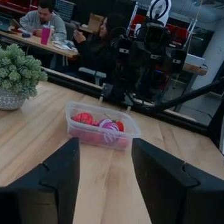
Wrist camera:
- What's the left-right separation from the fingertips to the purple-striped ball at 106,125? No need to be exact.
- right: 0.03 metres
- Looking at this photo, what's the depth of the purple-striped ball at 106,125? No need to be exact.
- ~0.46 metres
